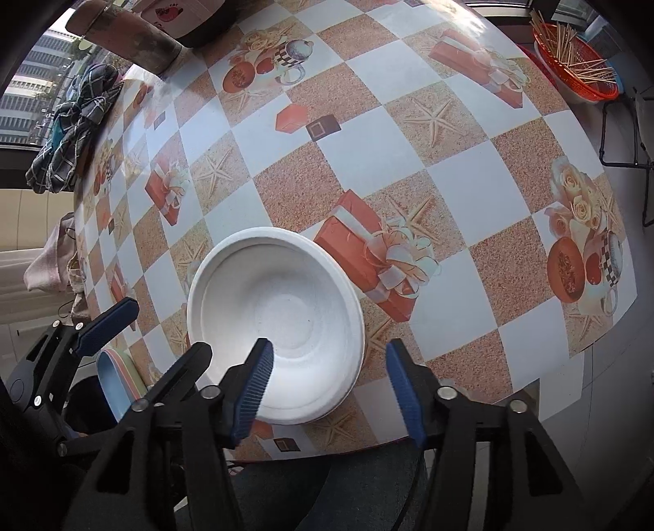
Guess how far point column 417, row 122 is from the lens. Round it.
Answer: 7 in
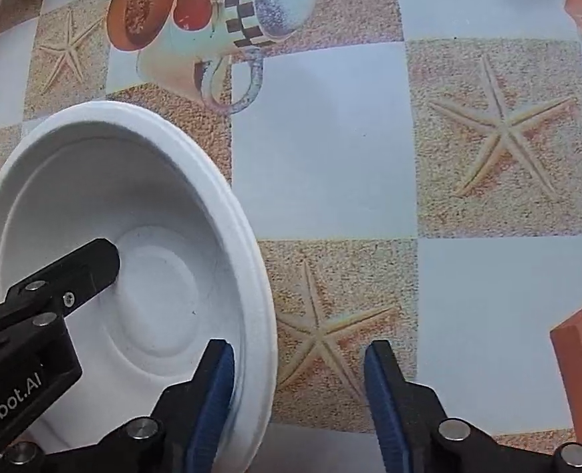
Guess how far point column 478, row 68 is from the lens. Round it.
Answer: 5 in
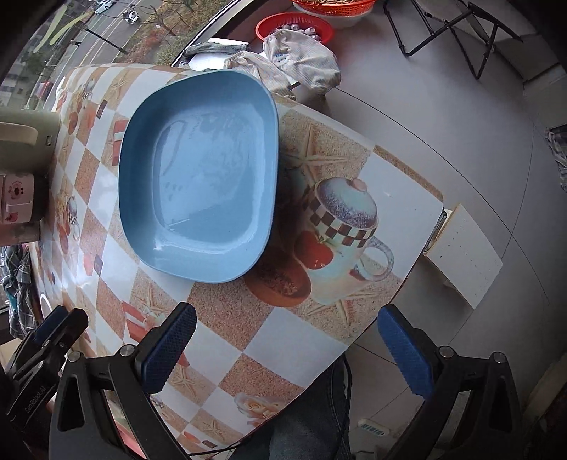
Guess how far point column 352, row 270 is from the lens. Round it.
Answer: 6 in
